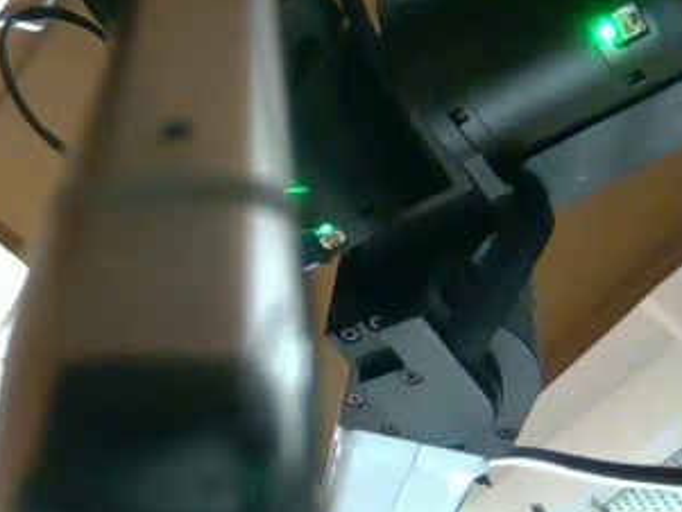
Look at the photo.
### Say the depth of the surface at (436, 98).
~18.7 cm

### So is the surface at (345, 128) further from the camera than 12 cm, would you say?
yes

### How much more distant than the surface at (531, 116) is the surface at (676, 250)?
~77.4 cm

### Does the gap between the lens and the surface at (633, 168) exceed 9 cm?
yes

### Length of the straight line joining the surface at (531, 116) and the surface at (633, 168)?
~3.4 cm

